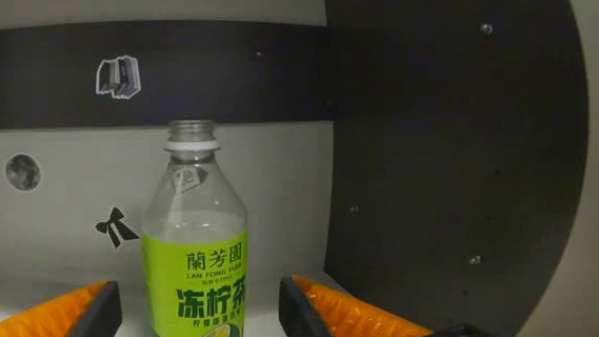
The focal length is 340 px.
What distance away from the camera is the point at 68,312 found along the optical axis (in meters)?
0.105

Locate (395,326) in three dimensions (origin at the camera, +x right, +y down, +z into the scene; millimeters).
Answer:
(41, 69, 114)

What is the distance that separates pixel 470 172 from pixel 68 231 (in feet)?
1.173

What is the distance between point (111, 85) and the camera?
0.885 feet

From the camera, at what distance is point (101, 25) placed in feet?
0.834

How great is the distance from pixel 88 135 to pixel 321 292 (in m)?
0.262

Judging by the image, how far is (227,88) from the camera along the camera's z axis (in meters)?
0.318

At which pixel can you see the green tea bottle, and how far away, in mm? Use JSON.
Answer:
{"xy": [197, 269], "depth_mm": 163}

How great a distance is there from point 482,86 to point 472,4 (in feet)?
0.199

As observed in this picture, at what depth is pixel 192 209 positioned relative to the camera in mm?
167

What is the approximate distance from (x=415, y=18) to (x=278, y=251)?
30.0cm

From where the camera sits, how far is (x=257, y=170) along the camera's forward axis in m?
0.347

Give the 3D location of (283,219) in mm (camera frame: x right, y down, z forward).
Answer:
(-16, 64, 372)

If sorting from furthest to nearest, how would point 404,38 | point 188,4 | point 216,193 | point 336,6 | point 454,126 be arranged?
1. point 336,6
2. point 188,4
3. point 404,38
4. point 454,126
5. point 216,193

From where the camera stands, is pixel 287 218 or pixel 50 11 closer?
pixel 50 11

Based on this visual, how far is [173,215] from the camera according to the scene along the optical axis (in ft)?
0.540

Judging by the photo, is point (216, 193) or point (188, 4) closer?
point (216, 193)

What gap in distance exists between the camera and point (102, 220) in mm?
291
